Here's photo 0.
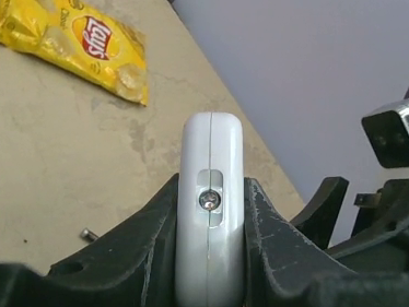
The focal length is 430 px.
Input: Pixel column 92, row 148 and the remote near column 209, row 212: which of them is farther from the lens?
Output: pixel column 92, row 148
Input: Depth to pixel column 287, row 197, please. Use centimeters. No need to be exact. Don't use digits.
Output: seventy-eight centimetres
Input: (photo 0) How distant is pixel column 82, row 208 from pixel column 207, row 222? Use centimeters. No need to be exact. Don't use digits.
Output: forty-two centimetres
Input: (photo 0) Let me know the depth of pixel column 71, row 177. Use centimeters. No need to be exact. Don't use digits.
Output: fifty-one centimetres
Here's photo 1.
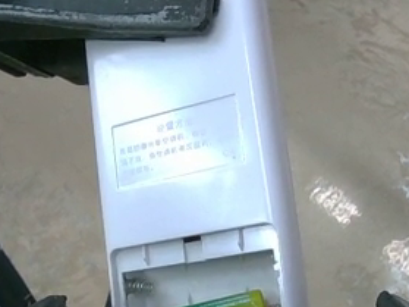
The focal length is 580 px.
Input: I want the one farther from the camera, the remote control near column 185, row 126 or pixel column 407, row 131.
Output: pixel column 407, row 131
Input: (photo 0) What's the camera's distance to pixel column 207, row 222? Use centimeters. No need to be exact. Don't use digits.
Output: ten centimetres
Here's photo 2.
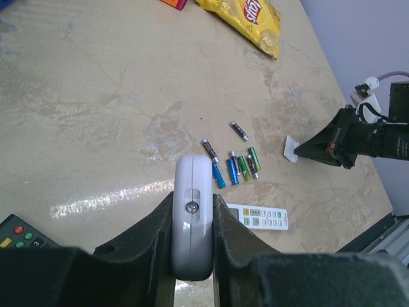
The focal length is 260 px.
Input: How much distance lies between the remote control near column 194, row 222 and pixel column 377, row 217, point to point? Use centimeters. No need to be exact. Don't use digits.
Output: sixty-seven centimetres
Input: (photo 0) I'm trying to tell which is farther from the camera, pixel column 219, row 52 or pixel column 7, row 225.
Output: pixel column 219, row 52
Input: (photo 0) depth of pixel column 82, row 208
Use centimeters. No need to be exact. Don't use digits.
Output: fifty centimetres
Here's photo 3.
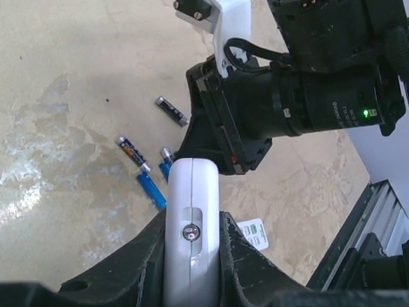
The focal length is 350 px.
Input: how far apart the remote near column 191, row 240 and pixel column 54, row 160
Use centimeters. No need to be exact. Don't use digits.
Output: twenty-two centimetres
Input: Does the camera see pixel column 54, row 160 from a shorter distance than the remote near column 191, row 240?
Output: no
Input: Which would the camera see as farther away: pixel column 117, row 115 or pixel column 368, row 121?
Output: pixel column 117, row 115
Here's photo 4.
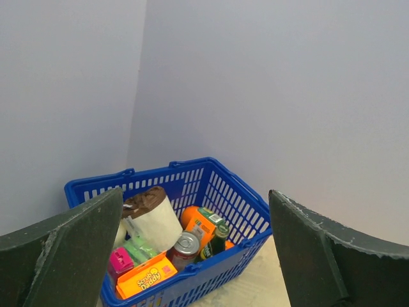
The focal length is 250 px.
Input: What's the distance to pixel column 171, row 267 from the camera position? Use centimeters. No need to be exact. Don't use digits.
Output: forty-seven centimetres
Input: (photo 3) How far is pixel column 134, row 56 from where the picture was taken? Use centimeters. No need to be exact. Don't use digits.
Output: thirty-nine centimetres
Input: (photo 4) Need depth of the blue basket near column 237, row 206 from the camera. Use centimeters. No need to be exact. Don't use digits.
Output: sixty-five centimetres
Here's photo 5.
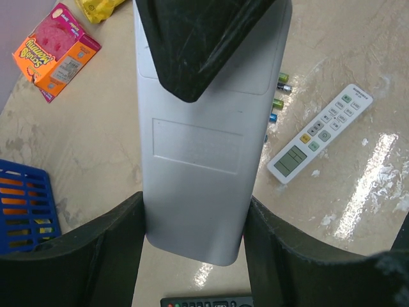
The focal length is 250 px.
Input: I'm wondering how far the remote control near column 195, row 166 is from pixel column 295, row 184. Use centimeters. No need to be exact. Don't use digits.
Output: twenty-five centimetres
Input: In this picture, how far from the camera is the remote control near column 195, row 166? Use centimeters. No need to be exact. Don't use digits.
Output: eleven centimetres
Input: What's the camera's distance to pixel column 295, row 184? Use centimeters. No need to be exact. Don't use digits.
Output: thirty-two centimetres
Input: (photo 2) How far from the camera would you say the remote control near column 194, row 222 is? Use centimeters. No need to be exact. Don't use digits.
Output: ten centimetres
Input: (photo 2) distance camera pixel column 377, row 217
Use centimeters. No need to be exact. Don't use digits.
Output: sixty-one centimetres
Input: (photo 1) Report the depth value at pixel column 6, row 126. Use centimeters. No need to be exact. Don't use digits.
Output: fifty-nine centimetres
